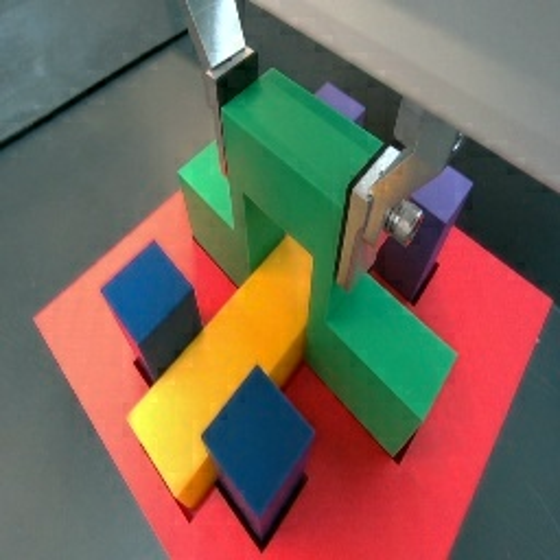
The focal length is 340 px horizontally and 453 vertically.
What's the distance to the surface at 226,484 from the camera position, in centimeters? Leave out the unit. 14.6
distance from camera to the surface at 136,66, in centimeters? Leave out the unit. 41.4
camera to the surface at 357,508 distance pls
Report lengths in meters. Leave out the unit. 0.162
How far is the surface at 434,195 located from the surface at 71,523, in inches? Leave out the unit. 10.0
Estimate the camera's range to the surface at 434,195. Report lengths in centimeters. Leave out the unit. 17.6
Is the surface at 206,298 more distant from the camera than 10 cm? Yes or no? Yes
